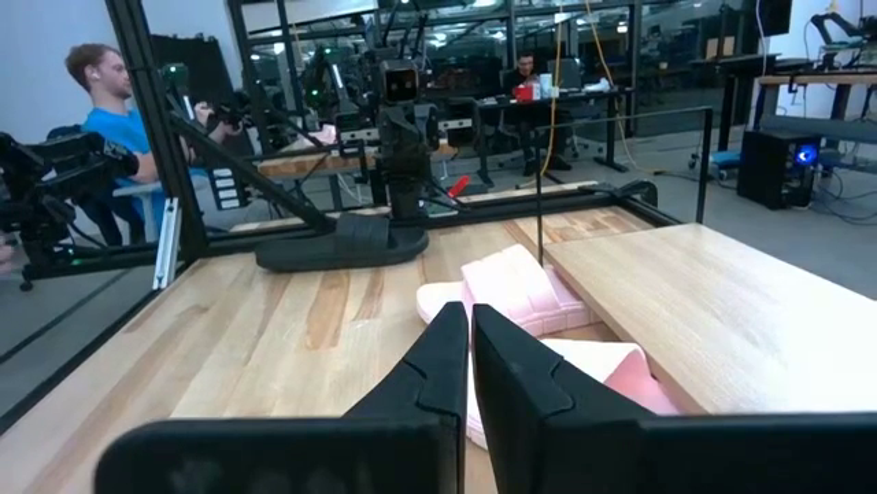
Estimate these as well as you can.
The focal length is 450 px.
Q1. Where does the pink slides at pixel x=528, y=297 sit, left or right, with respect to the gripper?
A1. right

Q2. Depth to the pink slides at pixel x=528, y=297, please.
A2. 0.422 metres

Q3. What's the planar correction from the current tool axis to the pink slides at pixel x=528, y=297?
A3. right: 0.075 metres, down: 0.139 metres

